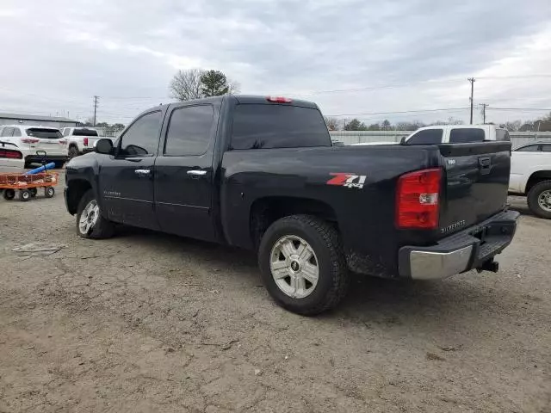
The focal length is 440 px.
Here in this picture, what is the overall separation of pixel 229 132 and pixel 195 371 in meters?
2.32

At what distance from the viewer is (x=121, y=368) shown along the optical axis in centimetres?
293

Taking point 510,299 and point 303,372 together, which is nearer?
point 303,372

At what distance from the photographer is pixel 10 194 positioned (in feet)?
36.2

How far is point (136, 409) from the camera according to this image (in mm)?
2512

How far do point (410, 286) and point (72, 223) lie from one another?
5926 millimetres

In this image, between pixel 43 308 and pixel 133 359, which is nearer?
pixel 133 359

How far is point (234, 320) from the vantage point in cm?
370

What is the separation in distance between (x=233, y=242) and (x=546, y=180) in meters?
7.84

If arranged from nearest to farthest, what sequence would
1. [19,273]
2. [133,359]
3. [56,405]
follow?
[56,405], [133,359], [19,273]

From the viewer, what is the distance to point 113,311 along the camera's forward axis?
3.85 metres

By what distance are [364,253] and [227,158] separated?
1651 millimetres

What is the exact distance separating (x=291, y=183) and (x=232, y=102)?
1.31 metres

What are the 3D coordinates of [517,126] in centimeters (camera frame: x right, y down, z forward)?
(2631, -874, 4825)

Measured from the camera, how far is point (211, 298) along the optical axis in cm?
417

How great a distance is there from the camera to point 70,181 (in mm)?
6527

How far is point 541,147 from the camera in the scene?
394 inches

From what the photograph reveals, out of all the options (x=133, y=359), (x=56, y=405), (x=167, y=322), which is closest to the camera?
(x=56, y=405)

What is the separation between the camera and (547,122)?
153ft

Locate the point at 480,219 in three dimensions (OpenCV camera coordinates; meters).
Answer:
(1.77, 0.12, 3.84)

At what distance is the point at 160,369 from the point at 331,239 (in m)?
1.56

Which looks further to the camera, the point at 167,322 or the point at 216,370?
the point at 167,322

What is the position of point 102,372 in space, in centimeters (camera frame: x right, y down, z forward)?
(-112, 107, 288)
